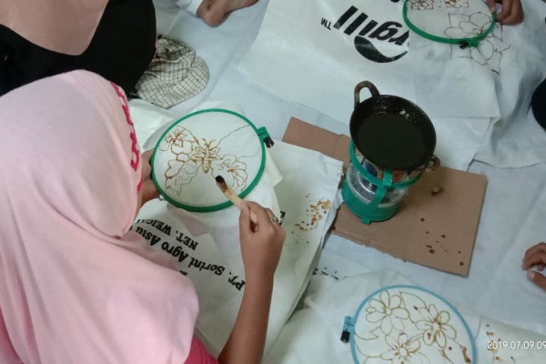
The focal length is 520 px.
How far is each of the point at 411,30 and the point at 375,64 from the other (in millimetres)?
120

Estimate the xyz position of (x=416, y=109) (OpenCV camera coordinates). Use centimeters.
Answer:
(23, -12, 83)

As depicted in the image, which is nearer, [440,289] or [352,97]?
[440,289]

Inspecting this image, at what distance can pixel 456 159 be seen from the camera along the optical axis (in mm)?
1007

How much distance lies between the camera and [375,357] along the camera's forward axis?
0.75 m

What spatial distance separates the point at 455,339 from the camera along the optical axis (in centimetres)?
77

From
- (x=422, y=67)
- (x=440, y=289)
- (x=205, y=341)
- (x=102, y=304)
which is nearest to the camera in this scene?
(x=102, y=304)

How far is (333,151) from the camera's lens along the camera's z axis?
101 cm

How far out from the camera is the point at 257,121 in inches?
42.4

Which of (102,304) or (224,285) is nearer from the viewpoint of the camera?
(102,304)

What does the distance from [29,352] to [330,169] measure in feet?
1.94

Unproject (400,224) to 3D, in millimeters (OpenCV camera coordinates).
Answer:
(230, 76, 929)

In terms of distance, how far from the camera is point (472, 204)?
0.95m

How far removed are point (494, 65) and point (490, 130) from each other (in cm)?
16

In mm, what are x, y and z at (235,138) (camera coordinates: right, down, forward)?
(-68, -78, 928)

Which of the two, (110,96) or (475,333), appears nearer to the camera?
(110,96)

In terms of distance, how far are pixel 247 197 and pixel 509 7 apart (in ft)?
2.39

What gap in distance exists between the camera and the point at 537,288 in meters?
0.89

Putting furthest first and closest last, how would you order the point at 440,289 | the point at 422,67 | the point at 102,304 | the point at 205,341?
the point at 422,67
the point at 440,289
the point at 205,341
the point at 102,304

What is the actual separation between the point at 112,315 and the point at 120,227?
0.08 meters

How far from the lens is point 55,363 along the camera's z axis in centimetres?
50

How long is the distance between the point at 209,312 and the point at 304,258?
0.59 feet

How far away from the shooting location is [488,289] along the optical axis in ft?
2.92
